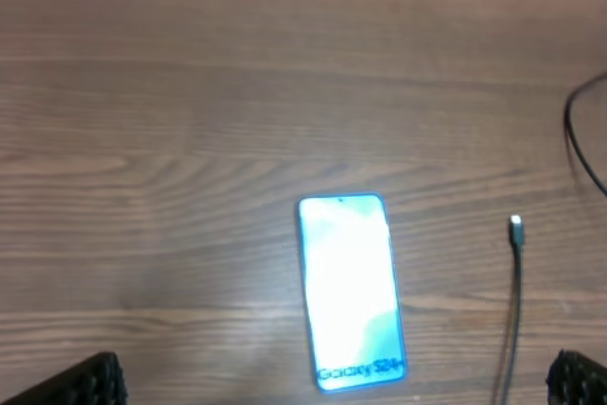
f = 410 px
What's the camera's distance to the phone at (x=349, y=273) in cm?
about 34.3 centimetres
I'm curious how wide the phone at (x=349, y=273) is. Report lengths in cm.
about 7.6 centimetres
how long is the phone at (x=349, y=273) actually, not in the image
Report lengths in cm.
about 15.6 centimetres
